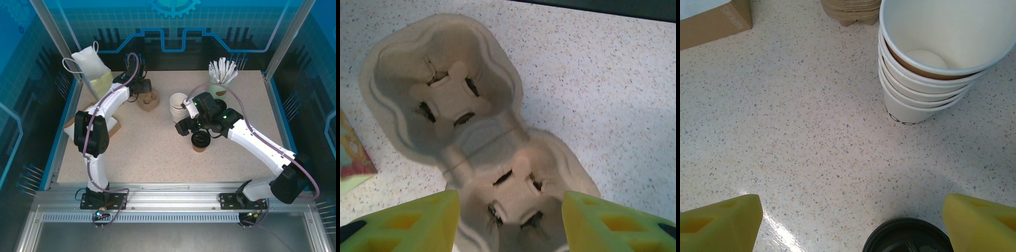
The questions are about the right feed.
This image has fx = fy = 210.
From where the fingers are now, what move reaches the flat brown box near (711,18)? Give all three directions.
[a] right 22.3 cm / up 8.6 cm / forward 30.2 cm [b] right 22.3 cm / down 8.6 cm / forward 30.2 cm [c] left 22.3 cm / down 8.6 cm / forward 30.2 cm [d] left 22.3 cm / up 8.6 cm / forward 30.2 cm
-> d
